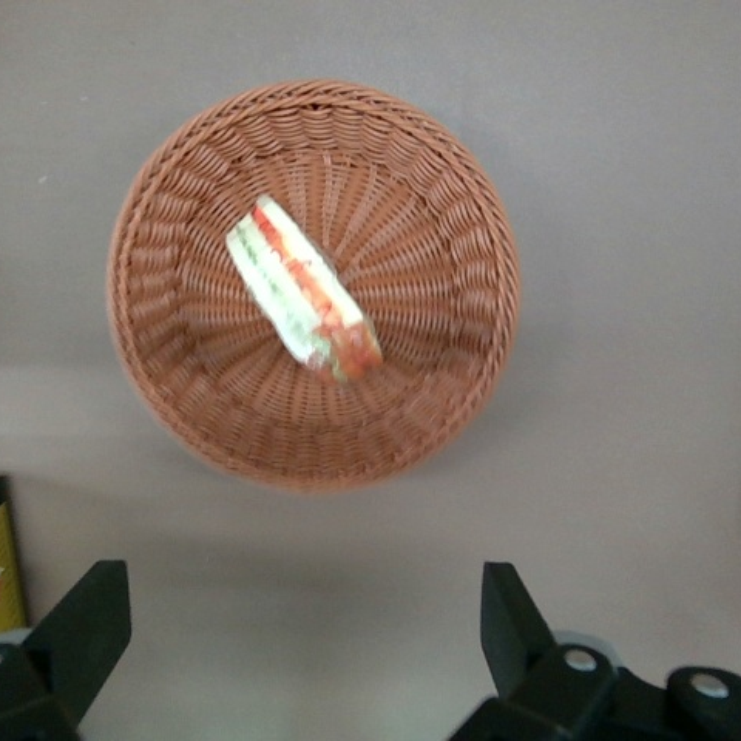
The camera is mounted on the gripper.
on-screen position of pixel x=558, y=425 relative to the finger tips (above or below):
Above.
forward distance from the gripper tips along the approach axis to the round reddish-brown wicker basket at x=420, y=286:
12.5 in.
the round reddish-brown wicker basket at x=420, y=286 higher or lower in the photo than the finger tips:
Higher.
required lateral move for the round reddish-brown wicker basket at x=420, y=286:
Right.
